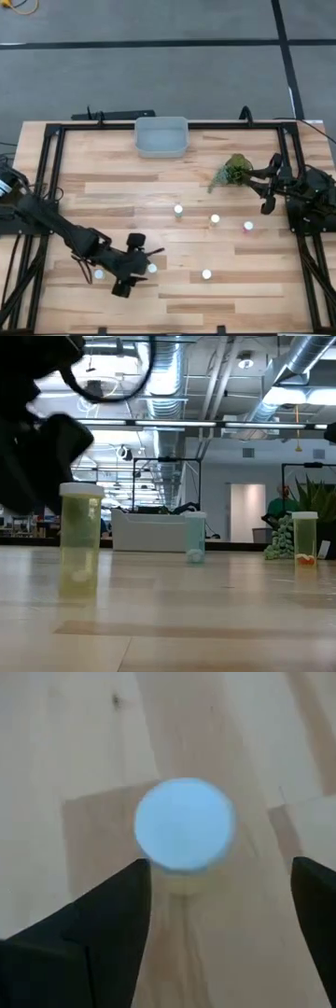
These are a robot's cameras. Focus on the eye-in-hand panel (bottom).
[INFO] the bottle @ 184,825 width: 27 mm
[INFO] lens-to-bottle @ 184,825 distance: 96 mm
